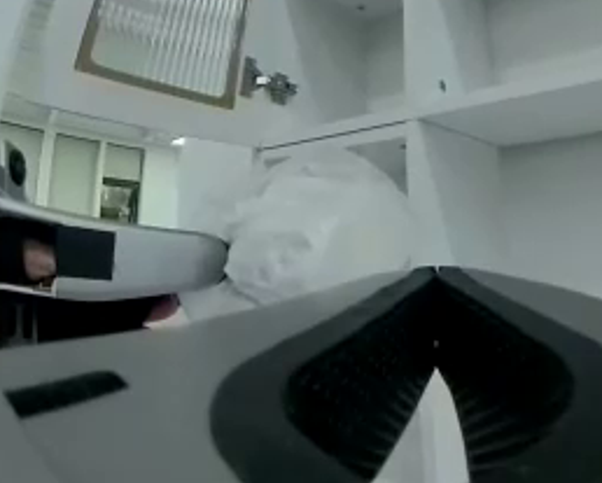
Query: How far does the point at (570, 89) sit from the point at (232, 120)? (in centimeters) Just the number.
Result: 44.1
Query: How far does the point at (400, 75) sit from the point at (285, 122)? (in centimeters) Just the number.
Result: 24.8
Query: How far does the point at (430, 229) sit from the point at (521, 246)? (in centimeters) Just the number.
Result: 24.7
Query: Tell me whether the point at (570, 89) is closer to the camera than the point at (430, 229). Write 1 for yes and 0 for no.
Result: 1
Query: What is the depth value of the point at (400, 75)? (in centimeters) Just the number.
Result: 60.8
Query: Measured from the camera, is the point at (521, 246) farther than the point at (285, 122)? Write 1 for yes and 0 for no.
Result: 0
